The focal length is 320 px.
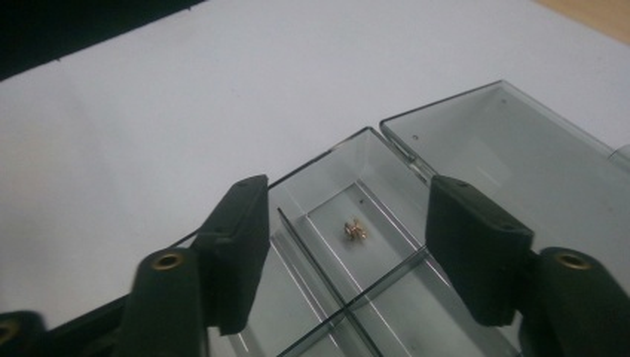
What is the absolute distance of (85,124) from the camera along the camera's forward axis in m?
0.255

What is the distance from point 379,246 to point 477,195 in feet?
0.328

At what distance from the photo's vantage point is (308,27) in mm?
296

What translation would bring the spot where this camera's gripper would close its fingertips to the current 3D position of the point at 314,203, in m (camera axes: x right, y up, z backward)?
(-0.009, -0.008, -0.076)

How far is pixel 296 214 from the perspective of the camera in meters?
0.187

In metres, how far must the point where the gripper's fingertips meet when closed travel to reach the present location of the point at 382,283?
0.074

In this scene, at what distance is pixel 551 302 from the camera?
5.6 centimetres

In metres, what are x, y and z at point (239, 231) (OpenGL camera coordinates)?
(-0.017, -0.012, -0.073)

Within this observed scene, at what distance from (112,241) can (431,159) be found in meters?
0.206

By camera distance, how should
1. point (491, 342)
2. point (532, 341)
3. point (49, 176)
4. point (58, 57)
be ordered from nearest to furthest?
point (532, 341)
point (491, 342)
point (49, 176)
point (58, 57)

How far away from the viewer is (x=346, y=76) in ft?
0.842

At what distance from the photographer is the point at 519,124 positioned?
0.213 m

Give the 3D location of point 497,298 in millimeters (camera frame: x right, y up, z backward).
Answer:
(41, -27, -72)

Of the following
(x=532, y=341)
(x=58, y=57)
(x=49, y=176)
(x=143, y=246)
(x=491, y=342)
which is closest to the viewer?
(x=532, y=341)

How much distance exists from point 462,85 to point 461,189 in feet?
0.605

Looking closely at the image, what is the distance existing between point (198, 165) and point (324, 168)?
102mm

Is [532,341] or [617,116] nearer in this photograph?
[532,341]

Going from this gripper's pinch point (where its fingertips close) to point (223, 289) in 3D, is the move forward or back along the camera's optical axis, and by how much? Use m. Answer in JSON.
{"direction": "back", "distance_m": 0.041}

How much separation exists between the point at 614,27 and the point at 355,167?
0.264 m

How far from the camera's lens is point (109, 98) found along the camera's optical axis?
269mm

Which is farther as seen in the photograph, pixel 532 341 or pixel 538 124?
pixel 538 124

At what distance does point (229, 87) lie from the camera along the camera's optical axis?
0.263 metres

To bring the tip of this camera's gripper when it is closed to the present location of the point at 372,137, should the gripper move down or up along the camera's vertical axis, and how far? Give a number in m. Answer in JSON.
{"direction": "up", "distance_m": 0.028}

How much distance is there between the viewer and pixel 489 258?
71mm

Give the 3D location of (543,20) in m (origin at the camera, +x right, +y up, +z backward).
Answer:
(0.192, 0.133, -0.270)

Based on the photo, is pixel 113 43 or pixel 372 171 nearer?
pixel 372 171

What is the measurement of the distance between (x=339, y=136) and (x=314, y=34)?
0.120 m
